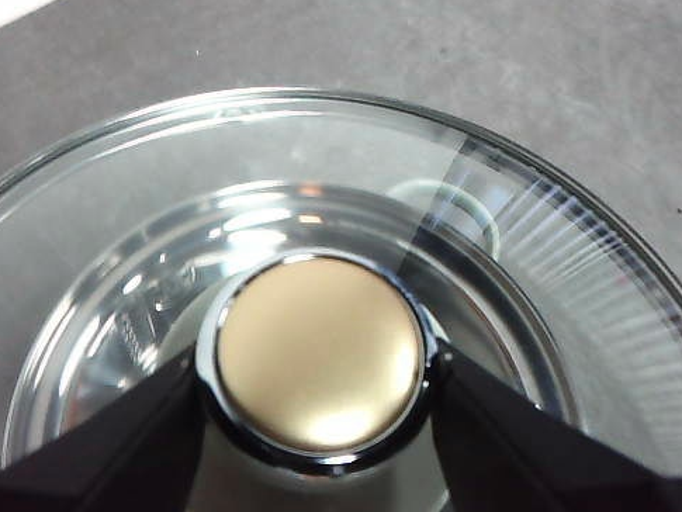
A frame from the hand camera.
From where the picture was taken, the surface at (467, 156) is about 22 centimetres away.
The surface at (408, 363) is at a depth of 11 centimetres.
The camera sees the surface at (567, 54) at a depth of 62 centimetres.
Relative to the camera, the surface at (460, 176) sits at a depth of 21 centimetres.
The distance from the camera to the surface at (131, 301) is 20 centimetres.
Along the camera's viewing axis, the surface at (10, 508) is 7 centimetres out.
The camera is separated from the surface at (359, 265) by 12 centimetres.
